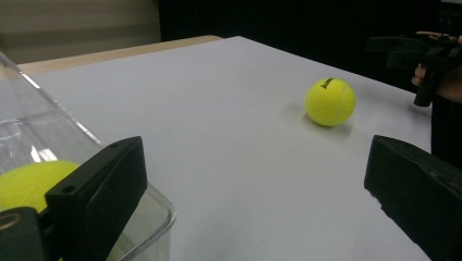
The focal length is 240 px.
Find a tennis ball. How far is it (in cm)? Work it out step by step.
Location: (331, 98)
Endpoints: (305, 102), (355, 102)
Apparent size = 355 - 305 = 50 px
Physical size: about 6.2 cm
Depth = focal length * physical size / apparent size = 240 * 6.2 / 50 = 29.8 cm
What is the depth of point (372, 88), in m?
0.497
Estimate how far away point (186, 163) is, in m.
0.239
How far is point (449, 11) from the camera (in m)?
0.354
